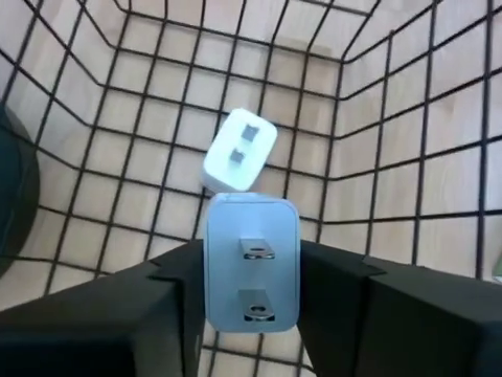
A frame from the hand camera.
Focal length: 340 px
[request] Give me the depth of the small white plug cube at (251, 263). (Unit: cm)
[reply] 8.7 centimeters
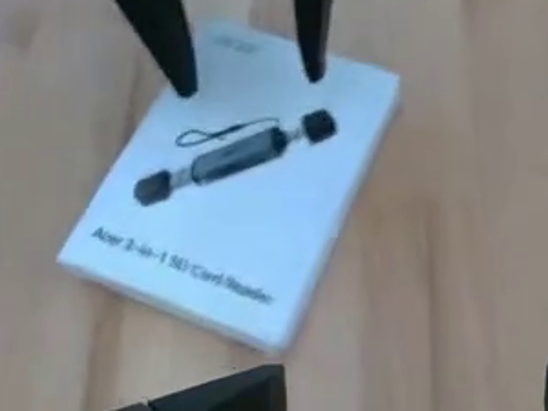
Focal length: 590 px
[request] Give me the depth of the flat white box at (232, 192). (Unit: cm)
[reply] 20.9 centimeters
